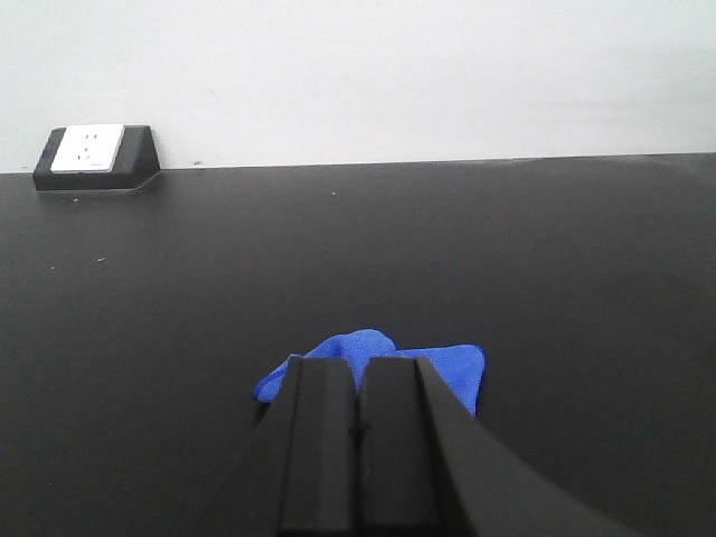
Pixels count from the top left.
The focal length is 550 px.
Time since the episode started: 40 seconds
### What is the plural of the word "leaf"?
Leaves

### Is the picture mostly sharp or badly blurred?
Mostly sharp

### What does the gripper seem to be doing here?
It seems to be reaching for or handling a blue cloth on a dark table.

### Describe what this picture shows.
A dark gripper is at a crumpled blue cloth on a black tabletop, with a black and white power outlet box near a white wall at the back.

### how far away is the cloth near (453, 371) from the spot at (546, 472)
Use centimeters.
8.6 centimeters

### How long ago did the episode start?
The episode started 40 seconds ago.

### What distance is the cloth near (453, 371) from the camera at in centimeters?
36.7 centimeters

